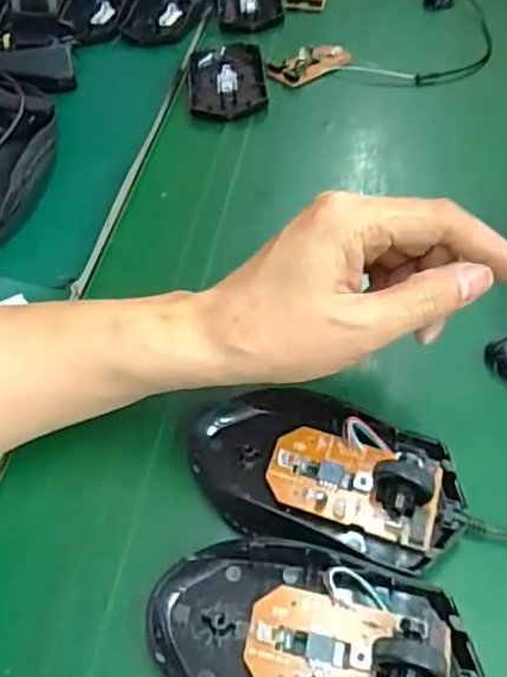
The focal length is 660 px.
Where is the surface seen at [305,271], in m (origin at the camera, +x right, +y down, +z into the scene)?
(0.020, -0.026, 0.255)

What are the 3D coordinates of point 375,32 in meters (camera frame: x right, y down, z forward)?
(0.113, -0.282, 0.594)

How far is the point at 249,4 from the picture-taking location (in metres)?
0.616

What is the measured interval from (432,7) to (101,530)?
1.805 ft

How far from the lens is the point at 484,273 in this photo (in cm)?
27.3

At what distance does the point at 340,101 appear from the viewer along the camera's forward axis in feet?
1.731

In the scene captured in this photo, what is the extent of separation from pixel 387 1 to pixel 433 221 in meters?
0.461

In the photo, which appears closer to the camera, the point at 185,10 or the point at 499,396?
the point at 499,396

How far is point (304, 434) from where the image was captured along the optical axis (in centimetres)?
30.4

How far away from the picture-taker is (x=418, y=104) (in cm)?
52.5

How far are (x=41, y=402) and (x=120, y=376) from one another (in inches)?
1.41

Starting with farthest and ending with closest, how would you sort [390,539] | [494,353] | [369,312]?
[494,353], [390,539], [369,312]

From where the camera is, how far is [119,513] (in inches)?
11.73

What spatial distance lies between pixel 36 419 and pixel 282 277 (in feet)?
0.401

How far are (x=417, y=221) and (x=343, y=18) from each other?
1.433 feet

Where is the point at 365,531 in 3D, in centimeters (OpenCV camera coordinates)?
(4.5, 7.7, 28.3)

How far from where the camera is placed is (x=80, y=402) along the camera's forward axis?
284 mm

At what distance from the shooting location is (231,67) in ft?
1.755

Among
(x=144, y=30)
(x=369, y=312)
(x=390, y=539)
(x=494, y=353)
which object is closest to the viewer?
(x=369, y=312)

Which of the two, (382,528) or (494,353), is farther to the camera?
(494,353)

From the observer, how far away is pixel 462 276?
10.59 inches

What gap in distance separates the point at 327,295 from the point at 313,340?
0.059 feet

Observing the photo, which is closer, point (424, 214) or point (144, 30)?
point (424, 214)
